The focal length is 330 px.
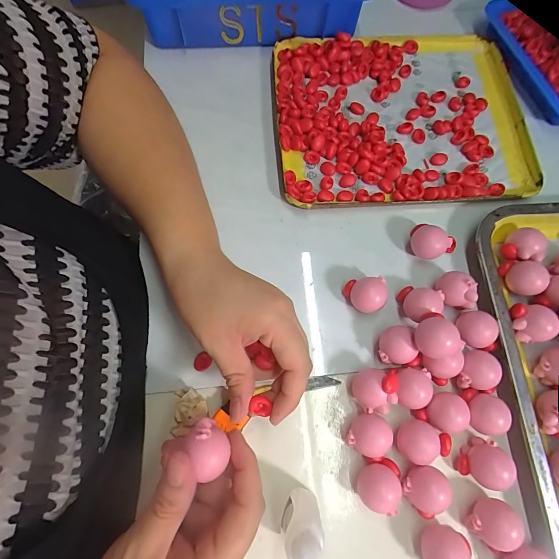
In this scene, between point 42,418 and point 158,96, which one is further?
point 158,96

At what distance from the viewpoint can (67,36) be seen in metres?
0.240

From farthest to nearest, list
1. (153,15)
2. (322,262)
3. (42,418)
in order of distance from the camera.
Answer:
(153,15) → (322,262) → (42,418)

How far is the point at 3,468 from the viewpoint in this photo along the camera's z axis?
0.161 metres

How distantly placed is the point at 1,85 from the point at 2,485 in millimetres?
230

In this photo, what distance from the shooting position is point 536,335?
25.9 cm

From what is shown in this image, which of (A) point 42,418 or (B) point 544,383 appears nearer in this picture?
(A) point 42,418

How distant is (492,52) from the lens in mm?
358

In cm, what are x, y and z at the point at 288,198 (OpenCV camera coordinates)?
(0.8, -7.4, 30.0)

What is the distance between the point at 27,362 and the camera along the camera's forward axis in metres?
0.179

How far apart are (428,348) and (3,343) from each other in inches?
10.30

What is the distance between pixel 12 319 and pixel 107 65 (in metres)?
0.212

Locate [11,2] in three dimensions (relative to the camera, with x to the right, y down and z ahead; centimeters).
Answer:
(-17.6, -18.2, 21.6)

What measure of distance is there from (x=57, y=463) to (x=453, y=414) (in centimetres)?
25.4

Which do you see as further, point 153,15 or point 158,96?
point 153,15

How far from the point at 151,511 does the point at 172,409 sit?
93 millimetres

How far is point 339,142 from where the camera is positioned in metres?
0.319

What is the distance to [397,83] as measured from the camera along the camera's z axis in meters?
0.345

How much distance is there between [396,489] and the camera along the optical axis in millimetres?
224

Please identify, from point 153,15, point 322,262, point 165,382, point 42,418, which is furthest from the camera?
point 153,15

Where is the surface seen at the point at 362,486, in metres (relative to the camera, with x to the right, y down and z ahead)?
(0.059, 0.146, 0.232)

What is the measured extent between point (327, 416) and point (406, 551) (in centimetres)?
10.4

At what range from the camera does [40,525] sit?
0.167 meters
